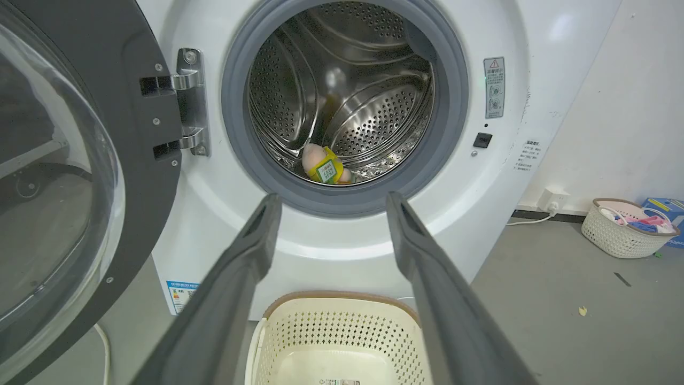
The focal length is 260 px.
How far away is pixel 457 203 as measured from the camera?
43.6 cm

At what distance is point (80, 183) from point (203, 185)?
0.171 metres

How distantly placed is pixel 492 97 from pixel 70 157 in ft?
1.564

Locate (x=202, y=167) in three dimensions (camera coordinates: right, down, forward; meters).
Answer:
(-0.203, -0.027, 0.393)

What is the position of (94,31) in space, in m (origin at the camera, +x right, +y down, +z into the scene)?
(-0.206, -0.130, 0.213)

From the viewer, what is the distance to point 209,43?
12.40 inches

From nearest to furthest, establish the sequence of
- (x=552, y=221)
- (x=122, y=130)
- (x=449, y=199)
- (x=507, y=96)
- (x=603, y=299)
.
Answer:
1. (x=122, y=130)
2. (x=507, y=96)
3. (x=449, y=199)
4. (x=603, y=299)
5. (x=552, y=221)

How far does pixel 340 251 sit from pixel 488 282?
0.586 metres

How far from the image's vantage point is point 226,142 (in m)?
0.379

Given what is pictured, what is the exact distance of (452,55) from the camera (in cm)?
32.6

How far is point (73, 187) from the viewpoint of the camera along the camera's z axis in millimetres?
235

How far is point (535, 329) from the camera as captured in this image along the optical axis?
2.209 feet

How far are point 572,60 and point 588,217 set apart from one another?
1.126 metres

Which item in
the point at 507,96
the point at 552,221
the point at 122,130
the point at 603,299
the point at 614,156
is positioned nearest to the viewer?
the point at 122,130

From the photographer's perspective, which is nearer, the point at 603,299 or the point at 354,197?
the point at 354,197

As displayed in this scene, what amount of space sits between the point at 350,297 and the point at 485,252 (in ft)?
0.872

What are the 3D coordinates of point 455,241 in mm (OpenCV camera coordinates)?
(204, 99, 458)

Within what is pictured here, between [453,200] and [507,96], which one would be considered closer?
[507,96]

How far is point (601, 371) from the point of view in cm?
58.6

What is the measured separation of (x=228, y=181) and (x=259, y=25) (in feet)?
0.726

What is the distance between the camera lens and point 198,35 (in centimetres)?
30.9

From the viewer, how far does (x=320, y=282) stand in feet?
1.637

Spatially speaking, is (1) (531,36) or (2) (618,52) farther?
(2) (618,52)
